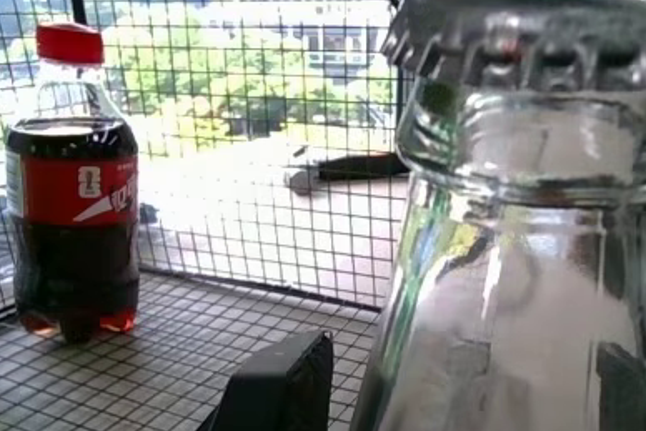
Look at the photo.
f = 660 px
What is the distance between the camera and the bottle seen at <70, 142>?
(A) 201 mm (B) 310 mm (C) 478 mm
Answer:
B
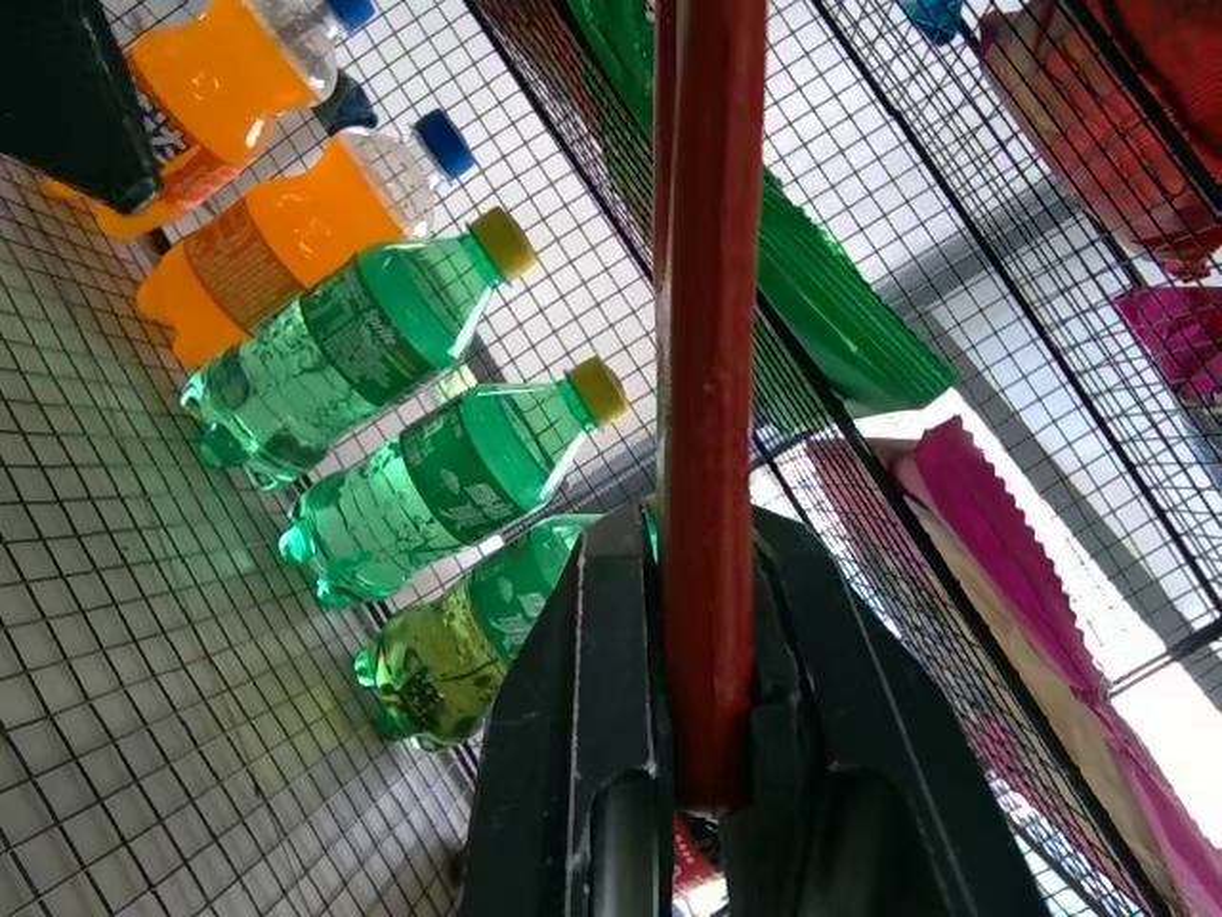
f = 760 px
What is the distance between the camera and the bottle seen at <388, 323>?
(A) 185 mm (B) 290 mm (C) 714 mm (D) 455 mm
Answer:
B
